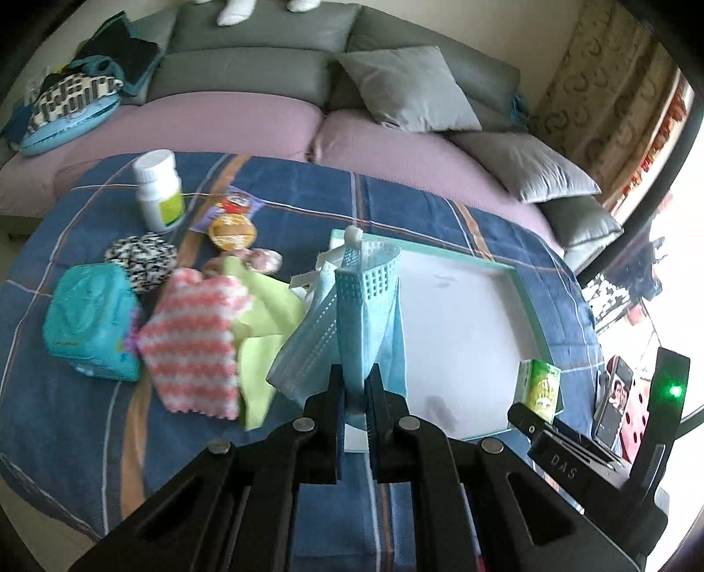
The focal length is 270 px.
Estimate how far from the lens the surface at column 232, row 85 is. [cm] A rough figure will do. 66
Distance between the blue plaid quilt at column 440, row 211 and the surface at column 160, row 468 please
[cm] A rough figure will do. 53
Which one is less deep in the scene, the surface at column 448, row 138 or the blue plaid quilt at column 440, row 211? blue plaid quilt at column 440, row 211
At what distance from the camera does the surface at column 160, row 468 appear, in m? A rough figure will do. 0.14
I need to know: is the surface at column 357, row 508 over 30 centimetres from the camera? No.
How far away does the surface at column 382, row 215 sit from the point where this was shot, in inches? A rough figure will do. 15
